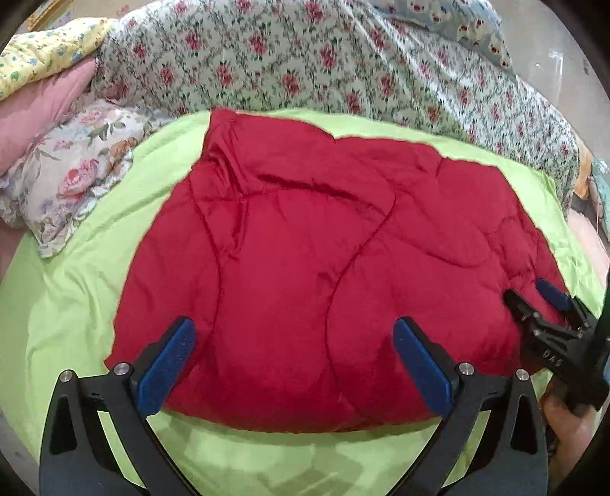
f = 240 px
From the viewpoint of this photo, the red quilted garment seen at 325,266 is 0.136 meters away.
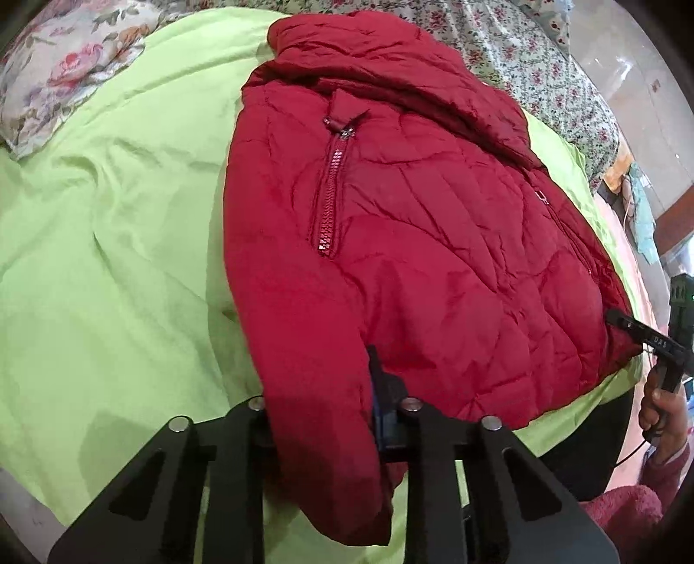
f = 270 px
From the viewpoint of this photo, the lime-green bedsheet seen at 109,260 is 0.131 meters away.
